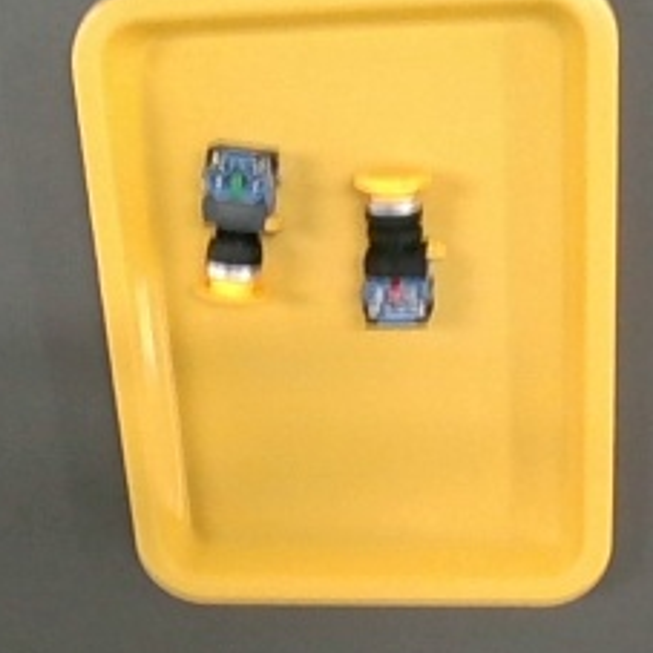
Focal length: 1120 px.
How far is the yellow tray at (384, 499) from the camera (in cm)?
58.1
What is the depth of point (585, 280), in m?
0.561
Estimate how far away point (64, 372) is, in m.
0.640
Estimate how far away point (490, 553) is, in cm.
63.8
